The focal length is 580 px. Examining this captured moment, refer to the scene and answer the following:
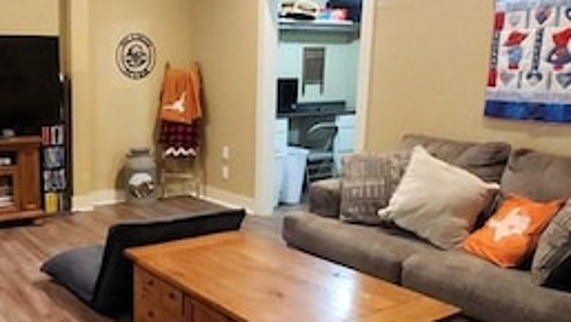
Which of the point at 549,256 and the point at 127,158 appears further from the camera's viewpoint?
the point at 127,158

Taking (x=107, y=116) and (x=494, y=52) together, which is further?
(x=107, y=116)

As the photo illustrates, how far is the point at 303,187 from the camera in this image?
602 centimetres

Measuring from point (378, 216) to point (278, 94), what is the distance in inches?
99.1

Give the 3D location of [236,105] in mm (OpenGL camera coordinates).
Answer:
(-497, 517, -5467)

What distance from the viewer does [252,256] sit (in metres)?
2.63

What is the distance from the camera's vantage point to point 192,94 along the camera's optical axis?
5659 mm

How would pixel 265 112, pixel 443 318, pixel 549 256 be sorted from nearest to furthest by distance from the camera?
pixel 443 318 < pixel 549 256 < pixel 265 112

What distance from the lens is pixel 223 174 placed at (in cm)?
572

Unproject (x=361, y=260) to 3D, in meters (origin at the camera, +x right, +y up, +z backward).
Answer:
(0.34, -0.51, -3.16)

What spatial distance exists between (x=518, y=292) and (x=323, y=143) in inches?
153

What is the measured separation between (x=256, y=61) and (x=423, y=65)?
1.59 m

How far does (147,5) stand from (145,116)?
3.59 feet

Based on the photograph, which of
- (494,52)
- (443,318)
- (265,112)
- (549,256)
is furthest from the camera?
(265,112)

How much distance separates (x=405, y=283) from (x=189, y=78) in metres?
3.39

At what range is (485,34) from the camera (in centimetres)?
378

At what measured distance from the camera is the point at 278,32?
5.44 meters

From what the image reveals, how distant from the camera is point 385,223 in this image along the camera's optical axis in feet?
11.4

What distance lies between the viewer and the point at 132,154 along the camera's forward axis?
5.48 m

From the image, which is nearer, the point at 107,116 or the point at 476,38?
the point at 476,38

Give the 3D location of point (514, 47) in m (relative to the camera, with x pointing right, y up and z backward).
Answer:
(1.18, 0.62, -3.64)

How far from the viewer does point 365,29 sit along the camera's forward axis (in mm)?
4387

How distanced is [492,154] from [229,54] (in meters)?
2.67
